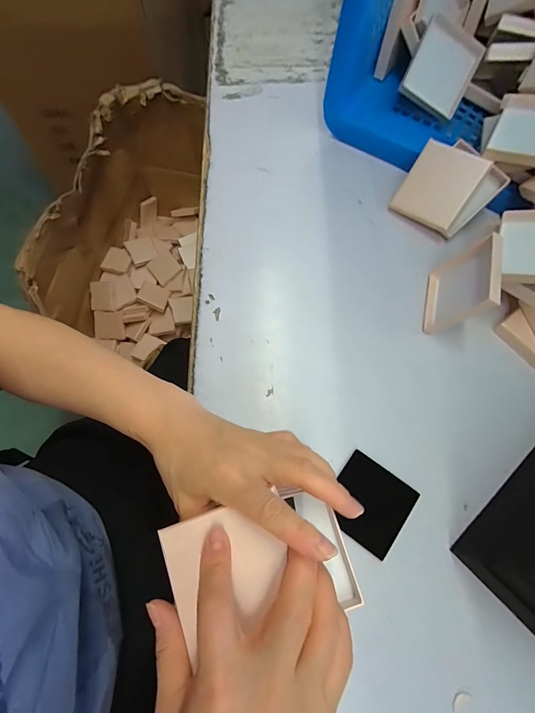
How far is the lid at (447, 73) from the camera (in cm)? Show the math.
Opposite edges: (460, 27), (421, 107)
Physical size ≈ 10.4 cm
Size in pixels = sqrt((460 - 421)^2 + (107 - 27)^2) = 89 px
Focal length ≈ 320 px
Distance = focal length * physical size / size in pixels = 320 * 10.4 / 89 = 37.4 cm
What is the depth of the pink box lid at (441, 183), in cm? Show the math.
Opposite edges: (474, 152), (426, 227)
Physical size ≈ 10.0 cm
Size in pixels = sqrt((474 - 426)^2 + (227 - 152)^2) = 89 px
Distance = focal length * physical size / size in pixels = 320 * 10.0 / 89 = 36.0 cm
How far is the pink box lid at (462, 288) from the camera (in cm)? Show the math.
Opposite edges: (497, 233), (424, 333)
Physical size ≈ 12.6 cm
Size in pixels = sqrt((497 - 424)^2 + (333 - 233)^2) = 124 px
Distance = focal length * physical size / size in pixels = 320 * 12.6 / 124 = 32.5 cm
